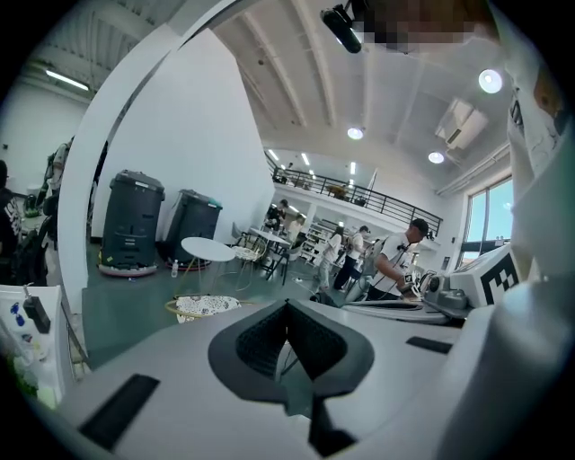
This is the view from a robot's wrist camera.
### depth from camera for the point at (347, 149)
~17.2 ft

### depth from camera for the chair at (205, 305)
~2.4 ft

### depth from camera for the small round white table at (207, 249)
~3.7 ft

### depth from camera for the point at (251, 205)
~11.6 ft

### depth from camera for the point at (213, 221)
~6.0 ft

